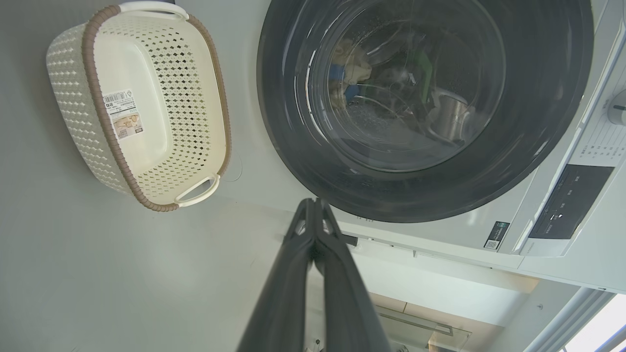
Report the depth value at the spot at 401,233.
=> Approximately 469 mm.
